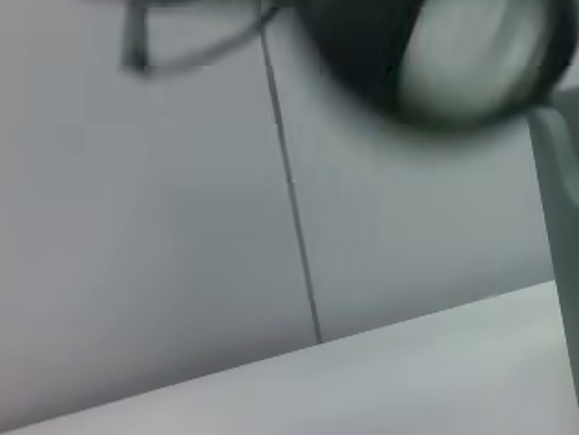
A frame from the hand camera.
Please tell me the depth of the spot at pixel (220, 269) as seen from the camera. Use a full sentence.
Along the camera's viewing axis, the spot at pixel (220, 269) is 88.8cm out.

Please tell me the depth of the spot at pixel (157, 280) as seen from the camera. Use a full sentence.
The depth of the spot at pixel (157, 280) is 87.9cm.

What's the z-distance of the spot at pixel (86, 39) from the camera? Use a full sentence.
The z-distance from the camera to the spot at pixel (86, 39) is 82.6cm.

